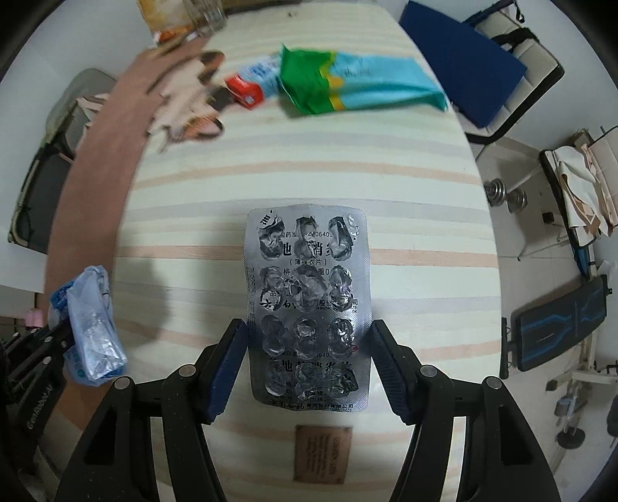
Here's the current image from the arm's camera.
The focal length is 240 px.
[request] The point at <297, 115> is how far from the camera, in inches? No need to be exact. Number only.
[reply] 9
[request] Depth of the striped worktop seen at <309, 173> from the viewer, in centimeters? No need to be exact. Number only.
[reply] 21
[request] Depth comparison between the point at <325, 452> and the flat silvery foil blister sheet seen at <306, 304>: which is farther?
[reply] point at <325, 452>
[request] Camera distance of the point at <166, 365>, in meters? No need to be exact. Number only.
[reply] 0.19
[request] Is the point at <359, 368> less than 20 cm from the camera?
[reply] Yes.
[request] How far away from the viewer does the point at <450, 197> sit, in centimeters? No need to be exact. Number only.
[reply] 20
